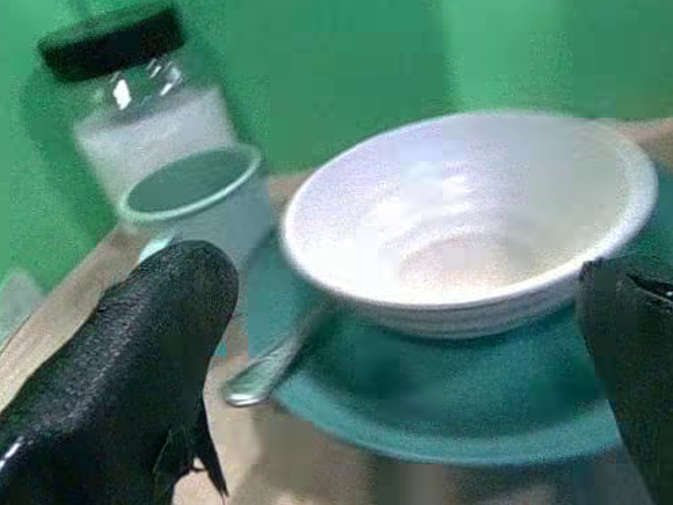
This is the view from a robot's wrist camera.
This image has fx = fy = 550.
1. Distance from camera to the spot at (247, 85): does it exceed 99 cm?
No.
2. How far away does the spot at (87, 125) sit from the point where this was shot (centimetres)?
That's 35.6 cm.
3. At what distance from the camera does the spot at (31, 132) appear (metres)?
0.390 m, roughly.
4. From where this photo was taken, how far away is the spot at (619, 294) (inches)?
About 3.3 in from the camera.
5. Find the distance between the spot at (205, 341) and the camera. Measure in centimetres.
8.9 cm from the camera.
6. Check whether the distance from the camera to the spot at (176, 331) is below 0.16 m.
Yes.
